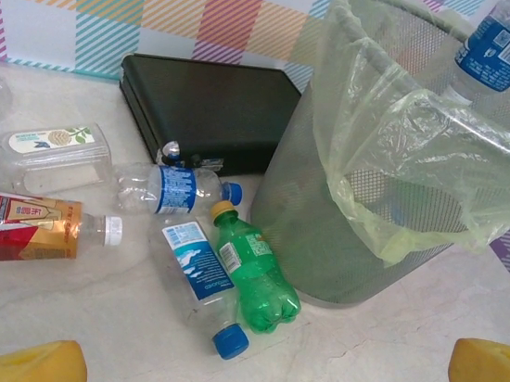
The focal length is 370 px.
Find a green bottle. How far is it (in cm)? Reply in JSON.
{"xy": [255, 272], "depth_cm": 38.7}
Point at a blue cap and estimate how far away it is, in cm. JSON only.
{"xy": [231, 342], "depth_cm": 34.0}
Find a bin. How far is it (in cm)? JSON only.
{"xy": [297, 232], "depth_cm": 39.0}
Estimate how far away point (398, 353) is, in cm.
46.1
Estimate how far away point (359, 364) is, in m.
0.428
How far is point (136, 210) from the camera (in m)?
0.415
